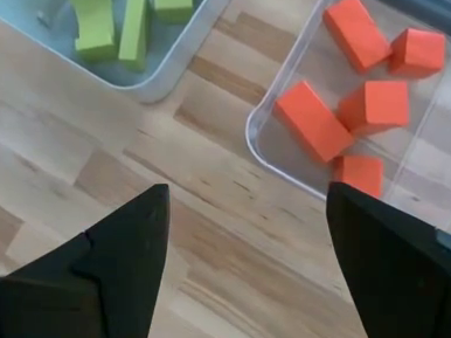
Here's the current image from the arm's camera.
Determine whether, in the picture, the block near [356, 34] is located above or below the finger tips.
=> The block near [356, 34] appears above the finger tips in the picture.
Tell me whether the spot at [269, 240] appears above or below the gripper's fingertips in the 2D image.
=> The spot at [269, 240] appears below the gripper's fingertips in the 2D image.
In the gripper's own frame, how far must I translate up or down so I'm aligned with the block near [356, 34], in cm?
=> The gripper should go 2 centimeters up.
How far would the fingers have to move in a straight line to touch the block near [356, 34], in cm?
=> It's 25 centimeters.
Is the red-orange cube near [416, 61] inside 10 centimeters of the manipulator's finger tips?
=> No.
